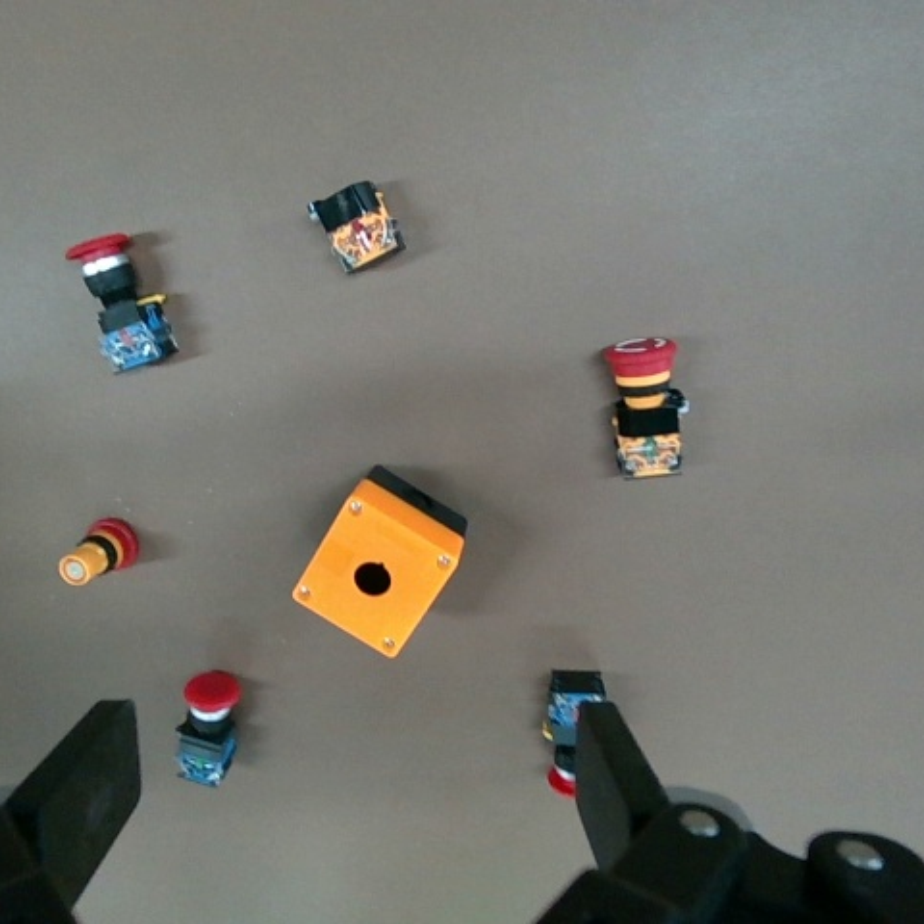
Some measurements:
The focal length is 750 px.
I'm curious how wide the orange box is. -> 7.2 cm.
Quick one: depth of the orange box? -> 42.4 cm.
